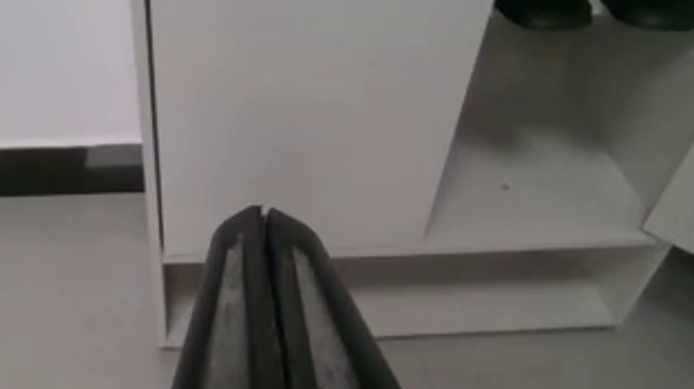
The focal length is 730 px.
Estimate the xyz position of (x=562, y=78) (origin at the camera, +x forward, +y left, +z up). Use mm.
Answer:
(921, -241, 131)

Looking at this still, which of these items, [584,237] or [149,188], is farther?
[584,237]

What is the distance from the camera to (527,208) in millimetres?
749

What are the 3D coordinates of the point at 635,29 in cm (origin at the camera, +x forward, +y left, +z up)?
(77.8, -26.8, 15.5)

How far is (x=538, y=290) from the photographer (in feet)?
2.696

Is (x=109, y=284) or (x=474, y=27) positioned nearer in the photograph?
(x=474, y=27)

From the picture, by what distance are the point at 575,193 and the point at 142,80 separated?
46.2cm

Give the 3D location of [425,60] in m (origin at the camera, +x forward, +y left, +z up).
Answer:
(0.550, -0.052, 0.094)

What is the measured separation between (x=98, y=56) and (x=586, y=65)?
53.6cm

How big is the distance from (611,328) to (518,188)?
0.198 m

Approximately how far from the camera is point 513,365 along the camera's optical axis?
2.537 feet

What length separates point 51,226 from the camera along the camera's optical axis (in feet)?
2.672

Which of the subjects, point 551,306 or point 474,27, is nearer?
point 474,27

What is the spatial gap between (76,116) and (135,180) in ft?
0.350

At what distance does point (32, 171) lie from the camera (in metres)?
0.828

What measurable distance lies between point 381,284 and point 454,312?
0.261ft

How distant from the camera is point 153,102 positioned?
50.8cm

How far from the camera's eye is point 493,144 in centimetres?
81.7

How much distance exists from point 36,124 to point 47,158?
4.3cm

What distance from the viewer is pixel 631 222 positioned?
746mm

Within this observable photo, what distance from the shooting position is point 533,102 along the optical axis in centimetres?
88.6
